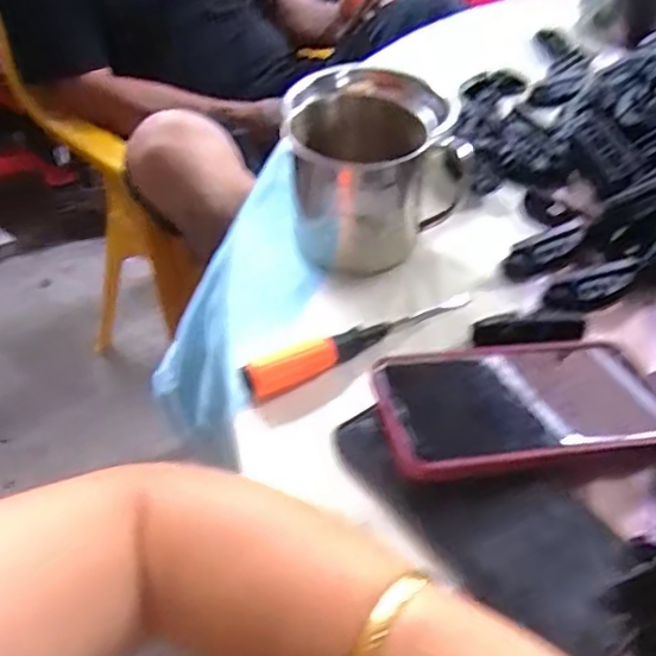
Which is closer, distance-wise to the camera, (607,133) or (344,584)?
(344,584)

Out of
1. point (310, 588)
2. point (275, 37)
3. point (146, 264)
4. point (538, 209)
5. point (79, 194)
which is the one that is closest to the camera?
point (310, 588)

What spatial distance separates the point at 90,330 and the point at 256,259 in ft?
3.459

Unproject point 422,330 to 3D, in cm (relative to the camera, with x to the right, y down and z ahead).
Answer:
(5.9, 0.2, 43.8)

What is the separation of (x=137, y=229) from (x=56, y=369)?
41.1 centimetres

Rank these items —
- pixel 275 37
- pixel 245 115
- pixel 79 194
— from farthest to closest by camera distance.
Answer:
pixel 79 194
pixel 275 37
pixel 245 115

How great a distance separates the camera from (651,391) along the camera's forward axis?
40.5 cm

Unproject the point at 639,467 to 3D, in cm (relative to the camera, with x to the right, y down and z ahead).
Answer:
(16.4, 7.3, 36.6)

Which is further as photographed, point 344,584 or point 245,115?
point 245,115

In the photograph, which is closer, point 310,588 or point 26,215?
point 310,588

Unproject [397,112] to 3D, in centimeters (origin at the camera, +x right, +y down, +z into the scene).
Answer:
(4.7, -14.5, 47.0)

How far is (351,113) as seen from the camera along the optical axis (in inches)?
19.09

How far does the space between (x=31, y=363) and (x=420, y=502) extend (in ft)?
4.283

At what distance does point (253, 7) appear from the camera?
1195 mm

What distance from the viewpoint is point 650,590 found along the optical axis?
30.6cm

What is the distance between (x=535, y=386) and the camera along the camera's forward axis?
1.294 ft

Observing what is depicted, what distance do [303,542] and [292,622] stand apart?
1.23 inches

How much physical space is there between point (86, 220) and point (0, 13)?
506mm

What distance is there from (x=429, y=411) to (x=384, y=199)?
14.7cm

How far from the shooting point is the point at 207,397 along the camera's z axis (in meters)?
0.539

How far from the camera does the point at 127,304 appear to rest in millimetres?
1599

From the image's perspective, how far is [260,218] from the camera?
53.9cm

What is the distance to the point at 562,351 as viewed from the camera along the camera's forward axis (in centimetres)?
41.2
